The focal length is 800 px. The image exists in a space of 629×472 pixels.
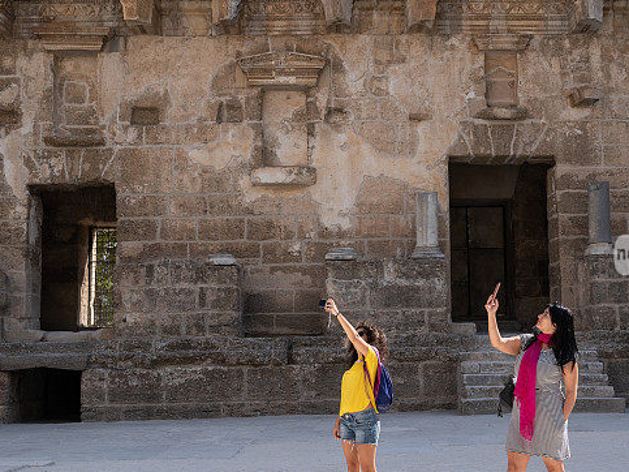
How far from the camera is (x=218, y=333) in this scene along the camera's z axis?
905 cm

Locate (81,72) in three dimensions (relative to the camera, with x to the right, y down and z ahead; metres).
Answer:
(-2.90, -2.04, 10.31)

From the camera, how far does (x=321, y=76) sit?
33.2 ft

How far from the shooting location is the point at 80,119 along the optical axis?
33.5ft

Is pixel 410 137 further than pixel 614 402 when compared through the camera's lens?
Yes

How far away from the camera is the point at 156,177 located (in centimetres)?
1005

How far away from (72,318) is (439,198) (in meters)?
6.81

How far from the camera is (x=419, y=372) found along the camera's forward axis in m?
8.87

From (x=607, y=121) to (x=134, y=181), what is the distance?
597 centimetres

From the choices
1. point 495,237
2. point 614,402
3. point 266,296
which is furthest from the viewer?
point 495,237

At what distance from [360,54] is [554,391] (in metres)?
6.97

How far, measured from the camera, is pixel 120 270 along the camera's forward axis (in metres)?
9.15

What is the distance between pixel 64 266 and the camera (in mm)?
13688

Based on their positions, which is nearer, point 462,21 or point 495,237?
point 462,21

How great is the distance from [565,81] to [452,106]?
1498 mm

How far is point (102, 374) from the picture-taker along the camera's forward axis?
8.91 meters

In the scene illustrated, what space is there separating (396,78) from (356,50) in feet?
2.07

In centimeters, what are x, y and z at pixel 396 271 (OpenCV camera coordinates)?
(94, 41, 904)

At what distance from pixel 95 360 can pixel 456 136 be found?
5029mm

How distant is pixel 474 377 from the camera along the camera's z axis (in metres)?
8.53

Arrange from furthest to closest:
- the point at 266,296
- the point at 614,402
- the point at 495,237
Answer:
1. the point at 495,237
2. the point at 266,296
3. the point at 614,402

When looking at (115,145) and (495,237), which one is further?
(495,237)

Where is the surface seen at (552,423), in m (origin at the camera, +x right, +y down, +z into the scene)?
(1.18, 0.93, 3.86)
